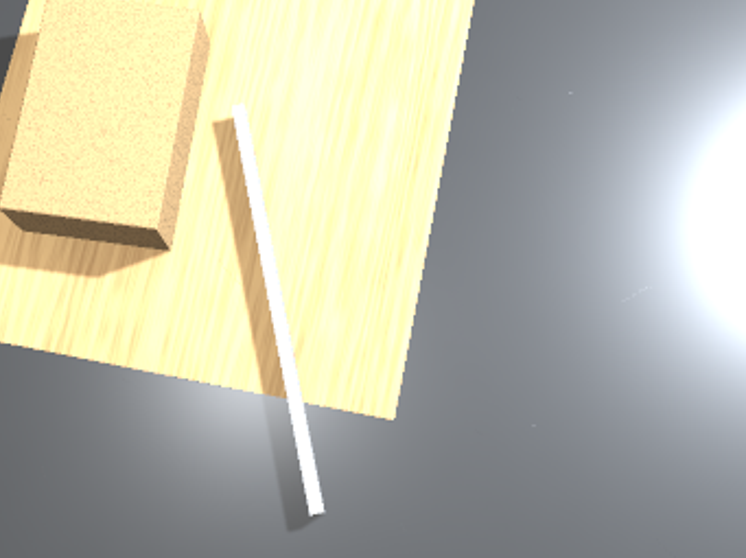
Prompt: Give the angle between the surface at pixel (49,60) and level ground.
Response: 0 degrees

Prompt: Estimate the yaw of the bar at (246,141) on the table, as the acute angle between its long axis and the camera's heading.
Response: 12 degrees

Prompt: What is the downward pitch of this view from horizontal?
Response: 77 degrees

